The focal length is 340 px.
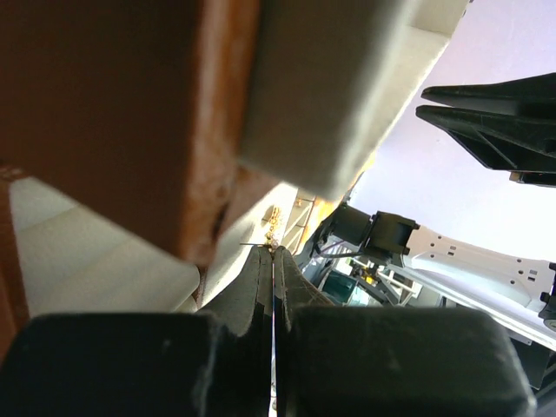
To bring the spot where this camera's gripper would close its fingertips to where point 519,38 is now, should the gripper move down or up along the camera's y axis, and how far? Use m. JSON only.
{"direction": "up", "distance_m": 0.337}

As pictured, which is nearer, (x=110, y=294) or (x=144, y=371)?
(x=144, y=371)

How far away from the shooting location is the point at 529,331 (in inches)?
29.79

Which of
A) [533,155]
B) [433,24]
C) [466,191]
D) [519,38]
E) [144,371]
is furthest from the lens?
[466,191]

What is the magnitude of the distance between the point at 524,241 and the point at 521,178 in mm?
685

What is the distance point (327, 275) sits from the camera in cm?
99.6

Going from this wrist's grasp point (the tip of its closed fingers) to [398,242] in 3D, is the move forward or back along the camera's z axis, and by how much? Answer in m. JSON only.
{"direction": "forward", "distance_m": 0.415}

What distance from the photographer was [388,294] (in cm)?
164.8

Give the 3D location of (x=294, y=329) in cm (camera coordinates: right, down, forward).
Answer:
(0.2, 1.4, 4.0)

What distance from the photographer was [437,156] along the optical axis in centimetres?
79.4

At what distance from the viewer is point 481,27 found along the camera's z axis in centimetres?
64.2

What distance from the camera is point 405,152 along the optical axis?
822mm

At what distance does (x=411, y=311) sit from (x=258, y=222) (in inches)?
4.84

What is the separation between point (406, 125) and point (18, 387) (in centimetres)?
84.9

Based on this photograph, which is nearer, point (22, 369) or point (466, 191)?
point (22, 369)

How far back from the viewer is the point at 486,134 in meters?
0.23

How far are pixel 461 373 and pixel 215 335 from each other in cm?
2.3

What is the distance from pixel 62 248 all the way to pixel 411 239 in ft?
1.84

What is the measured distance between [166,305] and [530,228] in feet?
2.99

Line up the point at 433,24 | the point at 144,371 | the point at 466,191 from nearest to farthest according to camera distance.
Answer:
1. the point at 144,371
2. the point at 433,24
3. the point at 466,191

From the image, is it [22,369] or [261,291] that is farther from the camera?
[261,291]

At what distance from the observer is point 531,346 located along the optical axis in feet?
3.29

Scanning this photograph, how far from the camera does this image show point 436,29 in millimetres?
193

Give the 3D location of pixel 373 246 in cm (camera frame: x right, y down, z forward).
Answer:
(16.4, 6.2, 58.6)

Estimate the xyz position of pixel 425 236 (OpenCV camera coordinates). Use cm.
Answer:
(23.8, 4.3, 55.3)

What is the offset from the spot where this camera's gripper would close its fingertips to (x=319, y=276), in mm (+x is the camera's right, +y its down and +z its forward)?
(113, 162, 779)

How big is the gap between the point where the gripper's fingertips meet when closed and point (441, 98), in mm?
177
